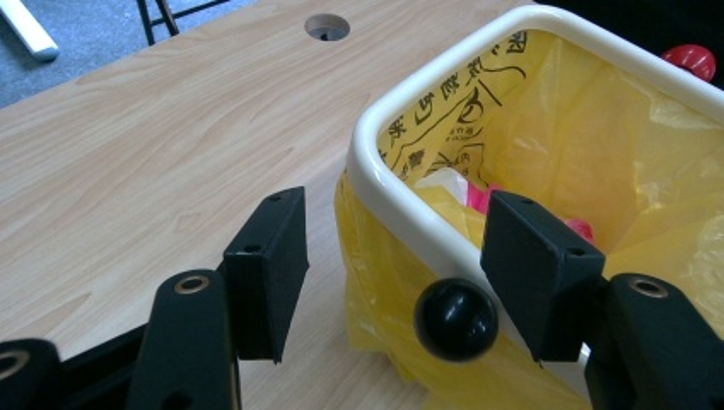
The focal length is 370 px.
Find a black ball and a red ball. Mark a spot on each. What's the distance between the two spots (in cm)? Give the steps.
Black ball: at (456, 318), depth ≈ 9.0 cm
Red ball: at (692, 58), depth ≈ 18.4 cm
Gap in the image plane ≈ 17.4 cm
Depth gap = 18.4 - 9.0 = 9.4 cm
Distance = sqrt(gap in the image plane^2 + depth gap^2) = sqrt(17.4^2 + 9.4^2) = 19.8 cm
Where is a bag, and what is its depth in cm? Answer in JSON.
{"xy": [598, 154], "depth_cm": 21.5}
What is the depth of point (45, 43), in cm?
114.9
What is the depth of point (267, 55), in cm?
37.3
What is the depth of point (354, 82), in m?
0.364
